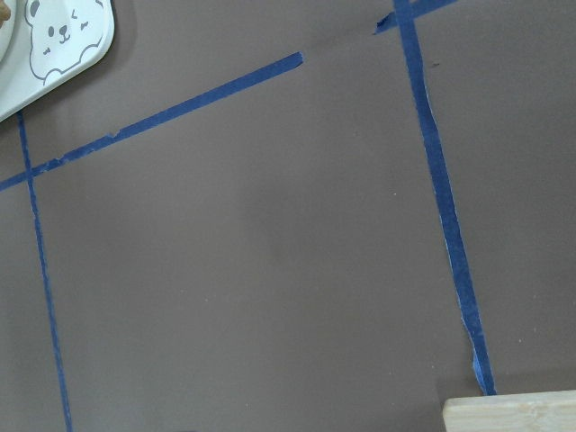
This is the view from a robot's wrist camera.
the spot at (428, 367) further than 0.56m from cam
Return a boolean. false
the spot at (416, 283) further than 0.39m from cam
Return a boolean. false
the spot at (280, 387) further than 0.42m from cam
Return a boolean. false
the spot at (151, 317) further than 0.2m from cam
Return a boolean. true
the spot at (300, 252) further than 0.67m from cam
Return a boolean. false
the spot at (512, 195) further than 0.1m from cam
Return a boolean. true
